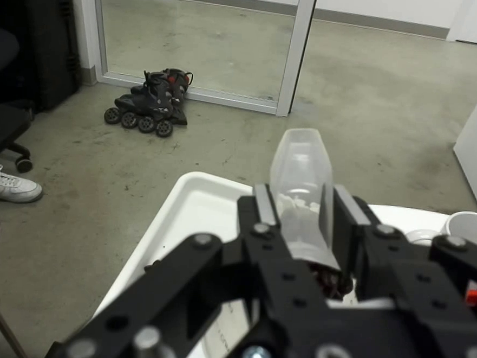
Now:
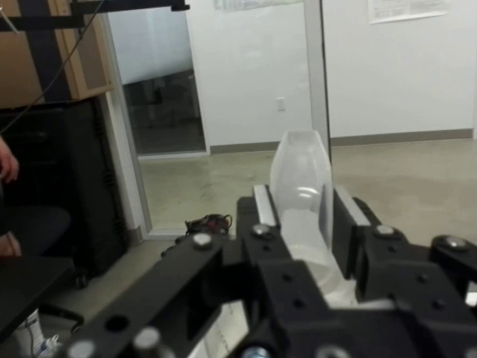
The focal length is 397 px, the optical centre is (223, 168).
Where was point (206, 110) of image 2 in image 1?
out of view
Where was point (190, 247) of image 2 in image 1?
on the gripper
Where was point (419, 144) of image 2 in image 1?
[394, 34]
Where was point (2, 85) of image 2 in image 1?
out of view
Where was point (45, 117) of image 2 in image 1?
out of view
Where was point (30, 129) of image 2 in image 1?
out of view
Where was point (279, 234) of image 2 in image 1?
on the gripper
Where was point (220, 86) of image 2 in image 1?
out of view
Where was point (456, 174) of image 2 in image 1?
[419, 74]
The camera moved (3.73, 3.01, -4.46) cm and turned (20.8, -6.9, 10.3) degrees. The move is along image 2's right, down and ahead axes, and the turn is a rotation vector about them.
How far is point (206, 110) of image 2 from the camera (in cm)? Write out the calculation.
Match in image 1: out of view, so can't triangulate
Depth ≈ 306.7 cm
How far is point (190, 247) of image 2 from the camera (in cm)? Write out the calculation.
Match in image 1: it moves with the camera, so can't triangulate
Depth ≈ 11.5 cm
